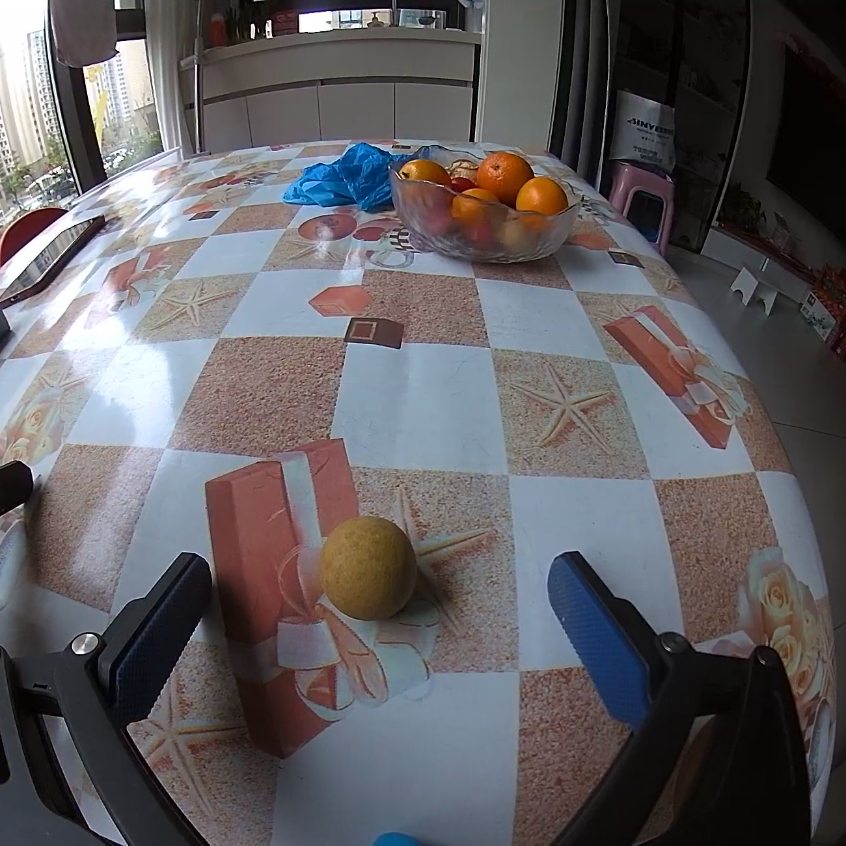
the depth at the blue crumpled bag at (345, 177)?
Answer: 26.1 cm.
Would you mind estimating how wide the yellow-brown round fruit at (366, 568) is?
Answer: 2.5 cm.
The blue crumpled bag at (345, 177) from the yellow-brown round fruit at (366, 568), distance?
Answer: 29.3 cm.
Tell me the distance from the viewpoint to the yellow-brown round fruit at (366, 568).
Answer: 9.3 cm.
